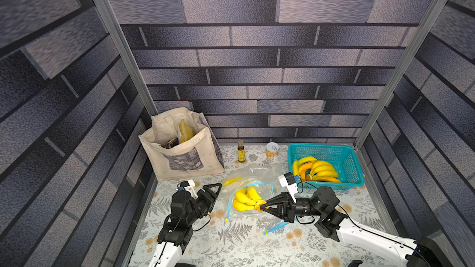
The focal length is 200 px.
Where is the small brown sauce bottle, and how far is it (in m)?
(241, 149), 1.075 m
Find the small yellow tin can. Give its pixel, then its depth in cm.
(271, 148), 113.7 cm
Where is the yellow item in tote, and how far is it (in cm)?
(187, 132), 96.9 cm
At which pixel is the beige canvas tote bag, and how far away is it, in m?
(180, 143), 0.851 m
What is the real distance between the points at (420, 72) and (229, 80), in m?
0.810
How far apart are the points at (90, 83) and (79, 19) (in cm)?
19.1
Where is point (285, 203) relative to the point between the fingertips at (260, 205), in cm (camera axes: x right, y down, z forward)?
7.6, -1.3, -2.6
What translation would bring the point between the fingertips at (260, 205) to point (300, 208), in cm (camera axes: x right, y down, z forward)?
12.4, 0.4, -1.8
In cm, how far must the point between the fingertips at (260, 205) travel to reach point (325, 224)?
20.6
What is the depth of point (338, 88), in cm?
99.4
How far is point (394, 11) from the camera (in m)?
0.751
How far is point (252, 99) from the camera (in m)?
1.042
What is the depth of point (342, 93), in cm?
102.1
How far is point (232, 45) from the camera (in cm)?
84.0
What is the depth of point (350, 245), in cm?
85.1
